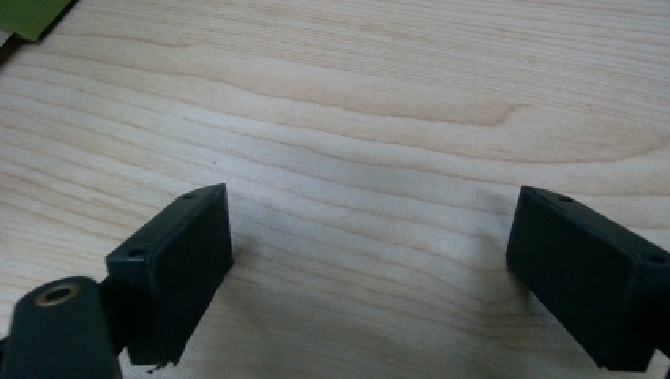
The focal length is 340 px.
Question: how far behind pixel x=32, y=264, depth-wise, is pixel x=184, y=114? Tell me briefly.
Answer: Just about 26 mm.

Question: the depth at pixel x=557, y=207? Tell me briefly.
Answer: Looks like 74 mm.

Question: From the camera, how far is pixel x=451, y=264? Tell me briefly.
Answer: Approximately 100 mm.

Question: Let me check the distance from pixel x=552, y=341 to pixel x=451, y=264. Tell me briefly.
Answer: About 31 mm apart.

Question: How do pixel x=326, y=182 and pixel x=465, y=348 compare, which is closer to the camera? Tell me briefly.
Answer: Pixel x=465, y=348, it seems.

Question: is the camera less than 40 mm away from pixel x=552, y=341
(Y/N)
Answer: N

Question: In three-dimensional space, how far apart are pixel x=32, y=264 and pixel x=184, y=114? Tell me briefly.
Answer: Somewhere around 65 mm.

